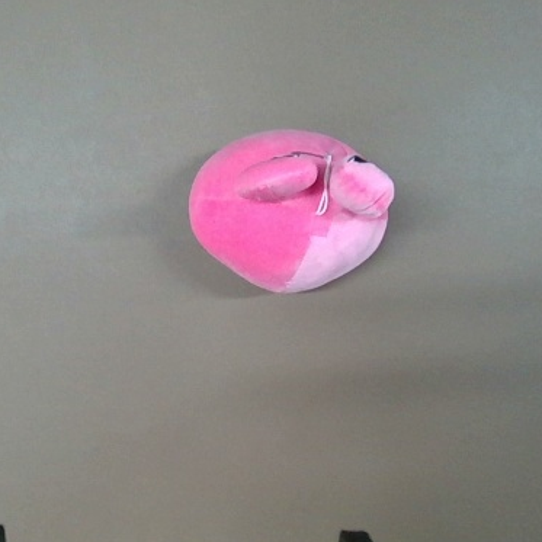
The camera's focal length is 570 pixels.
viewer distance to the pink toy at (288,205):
53.5 centimeters
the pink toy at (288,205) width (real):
18.3 centimeters
